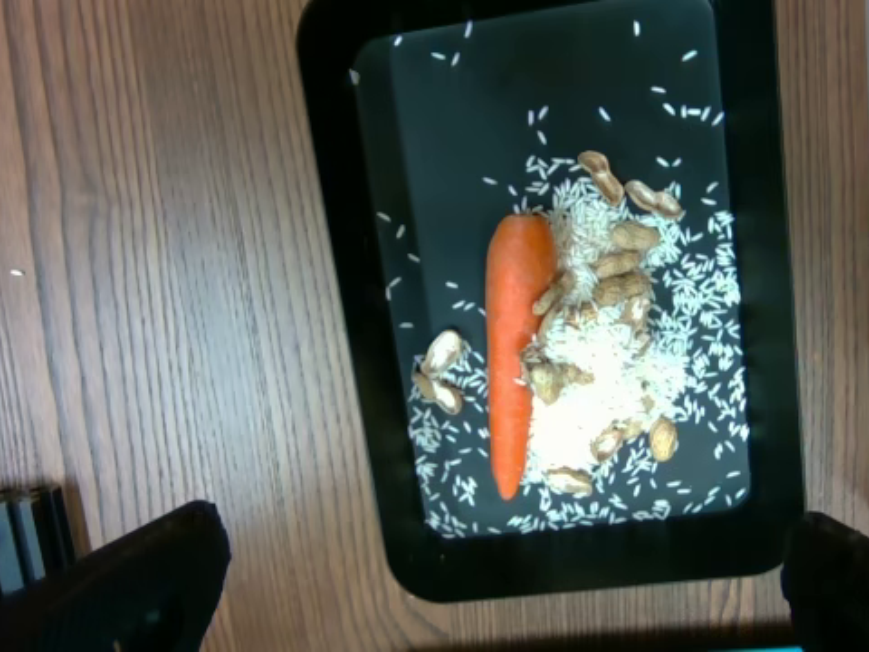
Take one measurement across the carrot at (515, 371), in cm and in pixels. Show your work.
Physical size ≈ 13.7 cm
Edges: (508, 499), (524, 217)
Size in the image = √((524 - 508)² + (499 - 217)²) = 282 px
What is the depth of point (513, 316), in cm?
26.0
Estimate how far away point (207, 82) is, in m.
0.277
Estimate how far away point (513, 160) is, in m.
0.274
